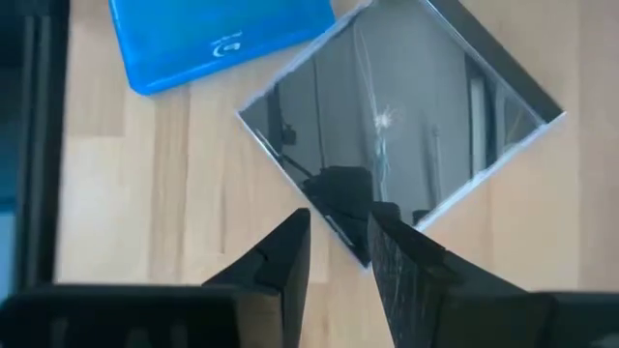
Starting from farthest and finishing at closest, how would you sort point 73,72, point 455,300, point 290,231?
point 73,72 → point 290,231 → point 455,300

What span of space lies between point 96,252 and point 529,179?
275 millimetres

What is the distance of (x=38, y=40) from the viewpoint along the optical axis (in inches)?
8.53

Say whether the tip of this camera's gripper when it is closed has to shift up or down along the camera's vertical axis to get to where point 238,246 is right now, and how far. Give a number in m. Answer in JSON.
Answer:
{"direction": "down", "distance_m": 0.026}

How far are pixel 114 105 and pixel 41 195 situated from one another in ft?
0.260

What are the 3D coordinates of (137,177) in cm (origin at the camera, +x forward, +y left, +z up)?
(20.7, 11.3, -0.2)

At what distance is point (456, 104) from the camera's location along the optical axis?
0.605ft

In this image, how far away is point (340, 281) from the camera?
7.39 inches

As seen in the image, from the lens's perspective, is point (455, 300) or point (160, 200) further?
point (160, 200)

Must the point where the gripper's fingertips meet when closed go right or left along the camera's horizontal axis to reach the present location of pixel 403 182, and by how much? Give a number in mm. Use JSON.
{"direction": "right", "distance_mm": 46}

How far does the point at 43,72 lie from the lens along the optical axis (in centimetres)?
21.6

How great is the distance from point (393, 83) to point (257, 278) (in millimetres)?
162

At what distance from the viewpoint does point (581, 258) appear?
6.82 inches

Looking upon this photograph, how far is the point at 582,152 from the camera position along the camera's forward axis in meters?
0.175

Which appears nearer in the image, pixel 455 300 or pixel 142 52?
pixel 455 300

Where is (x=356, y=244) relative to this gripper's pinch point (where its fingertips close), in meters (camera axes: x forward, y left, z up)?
(0.078, -0.018, -0.023)

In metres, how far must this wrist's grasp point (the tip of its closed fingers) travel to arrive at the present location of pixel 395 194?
0.088

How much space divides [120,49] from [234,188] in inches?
4.64

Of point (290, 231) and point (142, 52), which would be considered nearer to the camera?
point (290, 231)

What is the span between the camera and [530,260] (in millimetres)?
176

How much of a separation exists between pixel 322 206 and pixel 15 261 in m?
0.210

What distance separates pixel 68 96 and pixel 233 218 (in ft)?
0.481

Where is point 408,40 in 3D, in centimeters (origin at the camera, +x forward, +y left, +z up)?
(19.0, -6.1, 8.2)

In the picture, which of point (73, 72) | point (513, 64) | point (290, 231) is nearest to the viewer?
point (290, 231)

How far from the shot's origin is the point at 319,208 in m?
0.191

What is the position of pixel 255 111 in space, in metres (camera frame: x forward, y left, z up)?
(0.199, 0.033, 0.040)

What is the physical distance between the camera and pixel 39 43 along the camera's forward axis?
0.711ft
